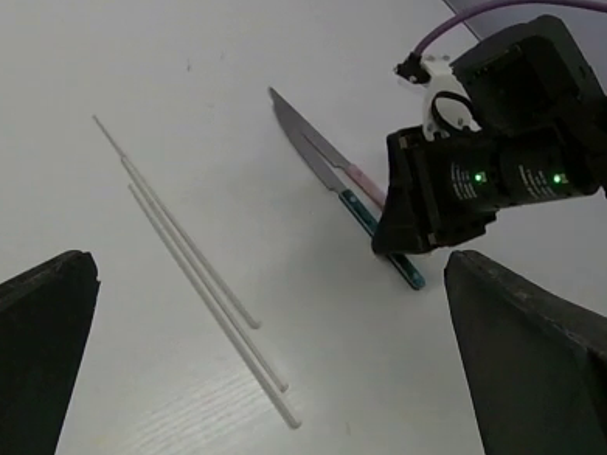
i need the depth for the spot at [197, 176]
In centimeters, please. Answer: 52.5cm.
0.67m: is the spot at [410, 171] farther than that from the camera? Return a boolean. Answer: False
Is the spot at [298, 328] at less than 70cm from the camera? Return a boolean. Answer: True
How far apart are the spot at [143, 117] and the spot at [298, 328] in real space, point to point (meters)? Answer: 0.232m.
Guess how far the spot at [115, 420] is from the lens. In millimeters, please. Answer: 396mm.
